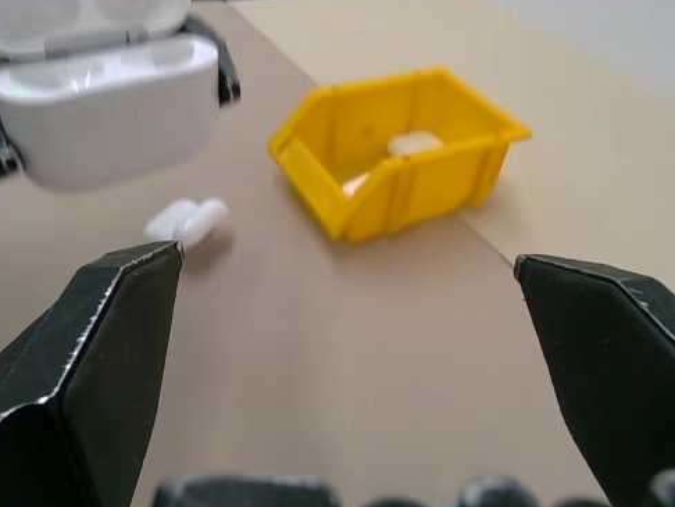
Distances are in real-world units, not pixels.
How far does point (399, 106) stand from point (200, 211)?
0.184 m

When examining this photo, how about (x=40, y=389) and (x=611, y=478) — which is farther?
(x=611, y=478)

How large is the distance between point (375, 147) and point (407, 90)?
0.053 meters

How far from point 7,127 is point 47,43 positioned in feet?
0.069

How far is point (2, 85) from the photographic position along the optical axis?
0.115 m

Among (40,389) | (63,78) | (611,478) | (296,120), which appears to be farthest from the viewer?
(296,120)

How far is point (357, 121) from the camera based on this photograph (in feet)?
1.418

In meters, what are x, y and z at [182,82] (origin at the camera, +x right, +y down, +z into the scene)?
(-0.037, -0.041, 0.127)

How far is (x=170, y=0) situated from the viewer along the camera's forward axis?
0.432ft

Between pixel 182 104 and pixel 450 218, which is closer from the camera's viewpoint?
pixel 182 104

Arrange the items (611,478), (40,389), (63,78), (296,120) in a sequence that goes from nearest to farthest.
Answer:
1. (40,389)
2. (611,478)
3. (63,78)
4. (296,120)

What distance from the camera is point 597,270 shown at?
0.268 feet

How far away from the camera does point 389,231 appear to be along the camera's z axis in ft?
1.375

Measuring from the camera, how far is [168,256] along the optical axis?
0.308ft

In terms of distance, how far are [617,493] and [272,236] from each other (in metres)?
0.347

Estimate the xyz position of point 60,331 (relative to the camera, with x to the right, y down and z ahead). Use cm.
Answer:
(-3.2, 0.9, 6.2)

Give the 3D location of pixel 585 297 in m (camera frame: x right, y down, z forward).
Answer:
(0.036, 0.006, 0.082)

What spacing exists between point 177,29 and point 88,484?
11.2 centimetres

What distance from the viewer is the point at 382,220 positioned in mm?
400

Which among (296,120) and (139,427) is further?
(296,120)

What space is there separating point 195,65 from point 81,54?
0.086ft

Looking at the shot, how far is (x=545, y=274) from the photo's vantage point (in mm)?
94

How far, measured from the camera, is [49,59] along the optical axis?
0.395ft
